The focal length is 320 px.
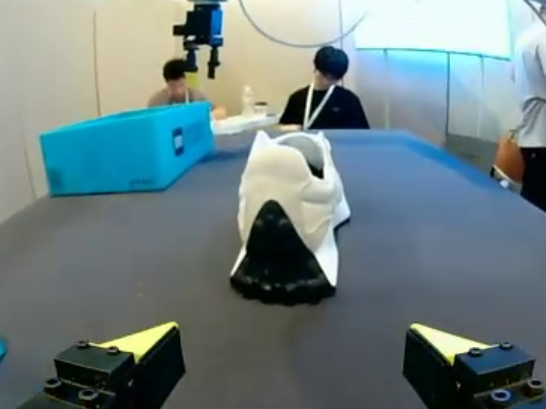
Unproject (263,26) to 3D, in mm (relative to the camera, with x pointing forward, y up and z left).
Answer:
(2236, 1405, 92)

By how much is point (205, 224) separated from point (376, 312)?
0.254 meters

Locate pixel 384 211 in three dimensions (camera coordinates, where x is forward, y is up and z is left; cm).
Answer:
(41.6, -0.9, -15.1)

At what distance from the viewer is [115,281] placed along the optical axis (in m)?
0.289

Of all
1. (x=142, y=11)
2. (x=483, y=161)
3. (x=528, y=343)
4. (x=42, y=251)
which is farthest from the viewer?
(x=142, y=11)

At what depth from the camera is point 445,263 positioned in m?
0.284

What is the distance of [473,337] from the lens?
0.612ft

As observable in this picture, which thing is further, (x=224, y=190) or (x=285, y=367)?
(x=224, y=190)

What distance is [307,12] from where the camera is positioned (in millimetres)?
2107

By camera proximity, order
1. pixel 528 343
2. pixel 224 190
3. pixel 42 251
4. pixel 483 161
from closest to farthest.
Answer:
1. pixel 528 343
2. pixel 42 251
3. pixel 224 190
4. pixel 483 161

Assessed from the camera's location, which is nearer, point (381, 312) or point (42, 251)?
point (381, 312)

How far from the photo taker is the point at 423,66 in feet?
6.258

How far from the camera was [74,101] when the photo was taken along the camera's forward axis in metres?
2.010

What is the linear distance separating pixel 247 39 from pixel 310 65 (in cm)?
56.1

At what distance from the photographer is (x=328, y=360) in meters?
0.192

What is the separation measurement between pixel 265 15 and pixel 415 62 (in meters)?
1.208

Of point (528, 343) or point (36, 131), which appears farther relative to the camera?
point (36, 131)

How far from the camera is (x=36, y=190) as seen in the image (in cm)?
175.5

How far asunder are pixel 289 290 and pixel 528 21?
233.0 centimetres

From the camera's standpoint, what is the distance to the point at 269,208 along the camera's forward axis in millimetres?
229

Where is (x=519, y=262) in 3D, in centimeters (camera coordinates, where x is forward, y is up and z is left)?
(26.4, -6.2, -26.4)

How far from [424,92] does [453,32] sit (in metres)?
0.518

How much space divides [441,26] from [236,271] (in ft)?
6.793
